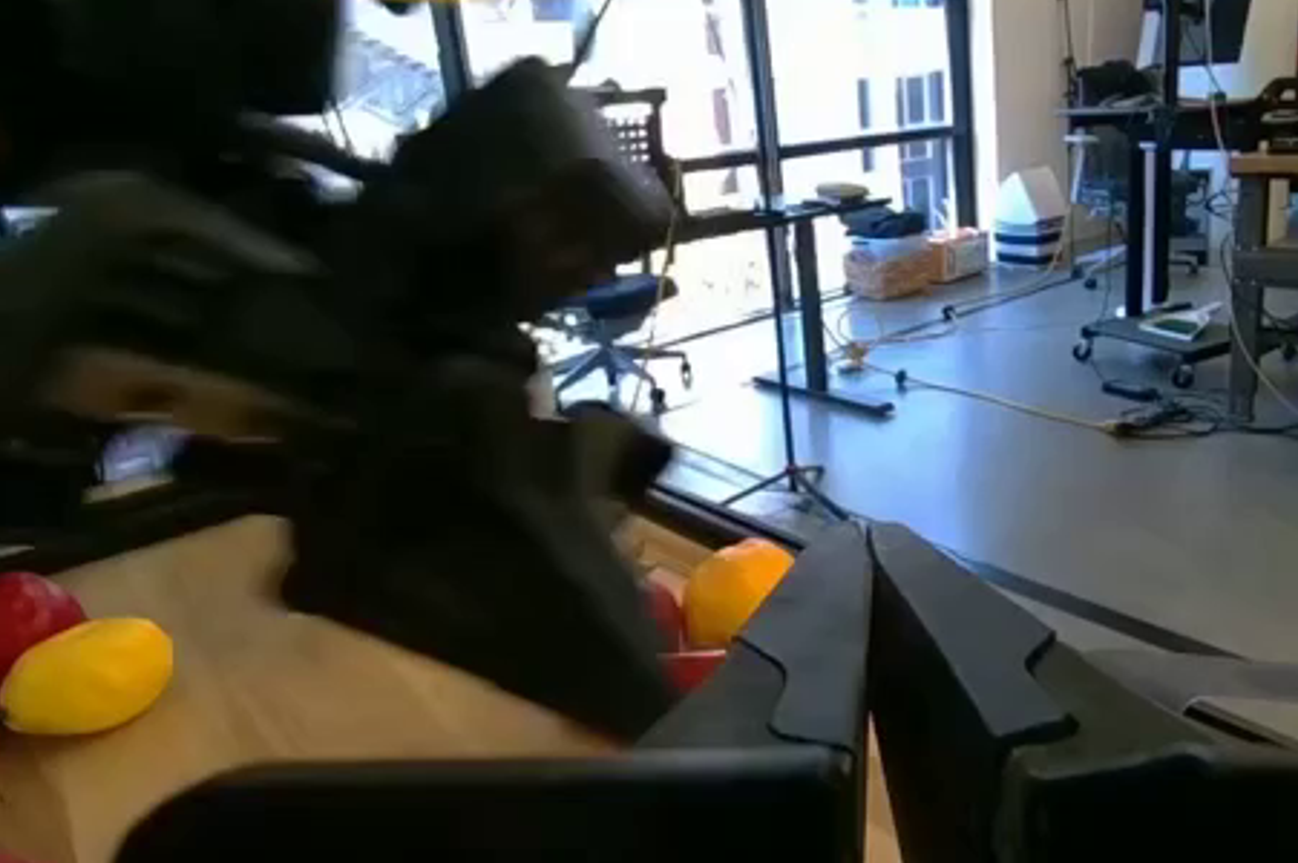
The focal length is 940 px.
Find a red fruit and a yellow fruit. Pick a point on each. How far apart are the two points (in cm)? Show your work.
Red fruit: pixel (7, 611), depth: about 43.7 cm
Yellow fruit: pixel (90, 677), depth: about 41.8 cm
Difference across the image: about 6.0 cm
Depth difference = 43.7 - 41.8 = 1.9 cm
Distance = sqrt(difference across the image^2 + depth difference^2) = sqrt(6.0^2 + 1.9^2) = 6.3 cm
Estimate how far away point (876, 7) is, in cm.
481.5
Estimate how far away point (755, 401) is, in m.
3.796
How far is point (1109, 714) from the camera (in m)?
0.063
